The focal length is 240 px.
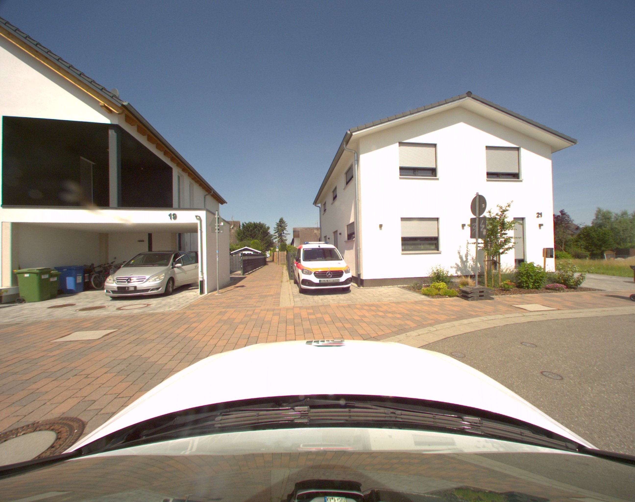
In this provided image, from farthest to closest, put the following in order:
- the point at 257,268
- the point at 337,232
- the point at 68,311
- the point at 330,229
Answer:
the point at 257,268, the point at 330,229, the point at 337,232, the point at 68,311

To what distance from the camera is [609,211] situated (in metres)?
51.5

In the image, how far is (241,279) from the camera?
13779 millimetres

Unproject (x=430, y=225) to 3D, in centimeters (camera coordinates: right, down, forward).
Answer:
(447, -97, 981)

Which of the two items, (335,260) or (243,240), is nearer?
(335,260)

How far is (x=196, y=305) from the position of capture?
6.50m

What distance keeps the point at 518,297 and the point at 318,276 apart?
19.3 ft

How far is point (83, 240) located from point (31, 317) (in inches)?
258

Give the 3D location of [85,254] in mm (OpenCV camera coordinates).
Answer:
(-10643, 219, 10714)

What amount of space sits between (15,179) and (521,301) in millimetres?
16032

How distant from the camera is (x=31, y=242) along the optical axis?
8.35 m

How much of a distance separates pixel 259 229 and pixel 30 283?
1423 inches

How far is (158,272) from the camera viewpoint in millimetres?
7986

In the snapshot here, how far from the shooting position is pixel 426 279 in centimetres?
953

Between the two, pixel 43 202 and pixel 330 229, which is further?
pixel 330 229

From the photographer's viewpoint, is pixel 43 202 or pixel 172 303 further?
pixel 43 202

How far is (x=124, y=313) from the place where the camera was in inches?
226

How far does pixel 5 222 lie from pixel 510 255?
60.3 feet

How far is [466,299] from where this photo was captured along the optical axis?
669 centimetres

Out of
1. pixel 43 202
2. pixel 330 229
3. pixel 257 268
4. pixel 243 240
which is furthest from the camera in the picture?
pixel 243 240

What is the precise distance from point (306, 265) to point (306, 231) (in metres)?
52.1

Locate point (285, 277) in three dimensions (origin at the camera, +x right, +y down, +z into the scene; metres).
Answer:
(-2.36, 1.72, 15.16)

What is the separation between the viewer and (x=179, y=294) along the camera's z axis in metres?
8.46
